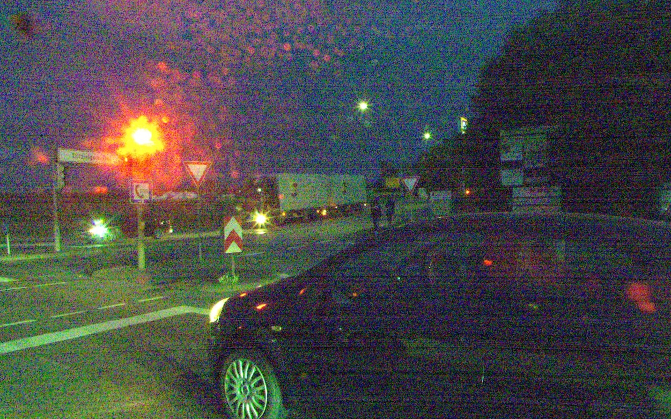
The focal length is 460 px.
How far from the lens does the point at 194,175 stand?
45.8ft

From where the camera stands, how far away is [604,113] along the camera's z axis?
19804 mm

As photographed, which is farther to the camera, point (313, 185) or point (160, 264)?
point (313, 185)

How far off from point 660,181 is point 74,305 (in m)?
19.9

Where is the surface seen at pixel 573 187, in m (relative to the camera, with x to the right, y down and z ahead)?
(11.34, -1.01, 21.01)

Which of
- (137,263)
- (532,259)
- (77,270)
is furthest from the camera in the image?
(137,263)

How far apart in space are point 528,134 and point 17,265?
2273cm

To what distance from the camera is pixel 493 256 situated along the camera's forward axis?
92.4 inches

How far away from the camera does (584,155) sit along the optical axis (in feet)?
70.5

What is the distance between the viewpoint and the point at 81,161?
1864 centimetres

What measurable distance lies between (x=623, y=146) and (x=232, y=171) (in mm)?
18314

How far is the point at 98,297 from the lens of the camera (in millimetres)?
8713

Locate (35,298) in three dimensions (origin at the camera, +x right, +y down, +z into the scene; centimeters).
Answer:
(-533, 153, 867)

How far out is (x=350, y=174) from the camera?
47.6 metres

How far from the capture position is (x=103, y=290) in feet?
31.3

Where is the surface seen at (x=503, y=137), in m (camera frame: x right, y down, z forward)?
(9.49, -3.90, 25.20)

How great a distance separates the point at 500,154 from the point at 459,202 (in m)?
23.2

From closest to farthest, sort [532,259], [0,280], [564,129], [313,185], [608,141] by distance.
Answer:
1. [532,259]
2. [0,280]
3. [608,141]
4. [564,129]
5. [313,185]

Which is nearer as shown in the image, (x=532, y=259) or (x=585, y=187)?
(x=532, y=259)

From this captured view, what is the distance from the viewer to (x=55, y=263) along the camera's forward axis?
49.1 ft

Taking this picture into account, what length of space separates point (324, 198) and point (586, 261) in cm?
3963

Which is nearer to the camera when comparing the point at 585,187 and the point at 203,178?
the point at 203,178

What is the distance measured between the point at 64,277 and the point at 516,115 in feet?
71.2
